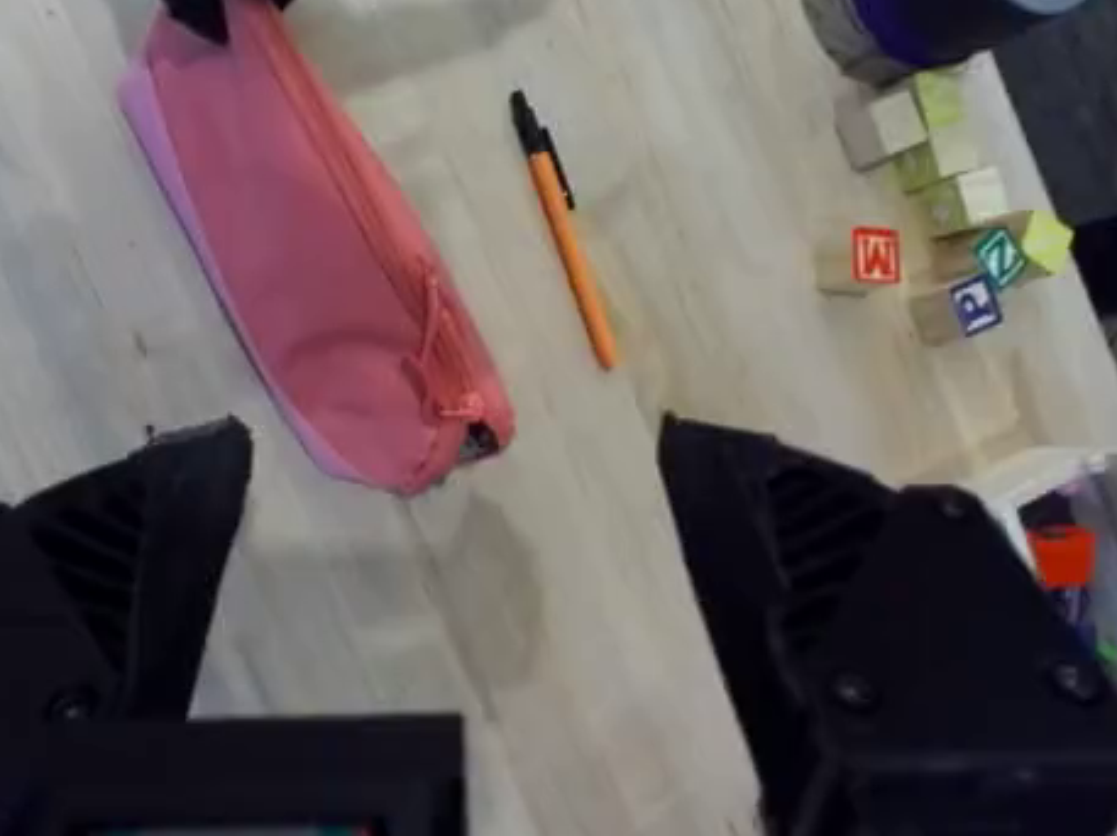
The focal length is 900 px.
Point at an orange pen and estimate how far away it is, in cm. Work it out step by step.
Location: (568, 248)
Endpoints: (520, 92), (611, 365)
Apparent span = √((611 − 520)² + (365 − 92)²) = 288 px
Actual span ≈ 14.4 cm
Depth = focal length × actual span ÷ apparent span = 900 × 14.4 ÷ 288 = 45.0 cm
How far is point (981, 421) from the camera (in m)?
0.521
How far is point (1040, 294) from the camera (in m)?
0.541
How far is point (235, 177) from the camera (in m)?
0.349
